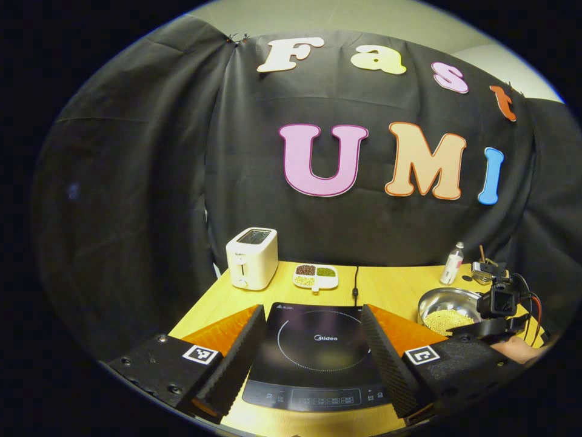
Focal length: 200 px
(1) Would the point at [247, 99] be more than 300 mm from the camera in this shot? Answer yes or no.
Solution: yes
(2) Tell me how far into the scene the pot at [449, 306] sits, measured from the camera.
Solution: 37.0 cm
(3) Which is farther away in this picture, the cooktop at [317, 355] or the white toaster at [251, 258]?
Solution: the white toaster
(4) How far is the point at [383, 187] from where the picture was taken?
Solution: 61.1 cm
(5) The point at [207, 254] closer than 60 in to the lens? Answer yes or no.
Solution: yes
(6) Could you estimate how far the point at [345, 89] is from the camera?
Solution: 56.0 cm
